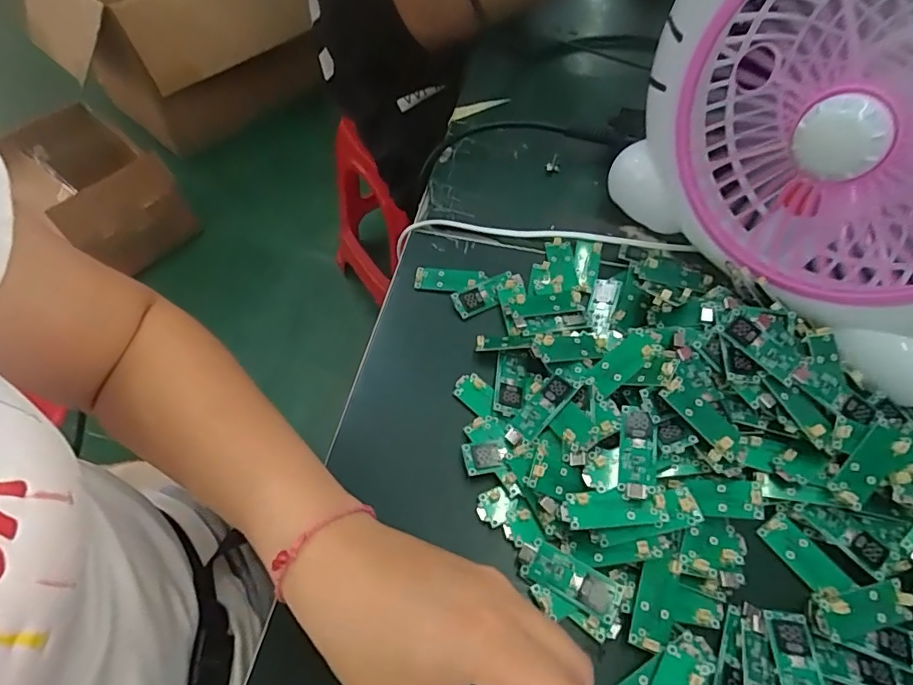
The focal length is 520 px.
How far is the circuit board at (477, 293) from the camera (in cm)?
35.6
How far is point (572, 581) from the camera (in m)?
0.252
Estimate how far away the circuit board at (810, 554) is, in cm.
26.6
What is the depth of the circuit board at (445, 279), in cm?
36.4
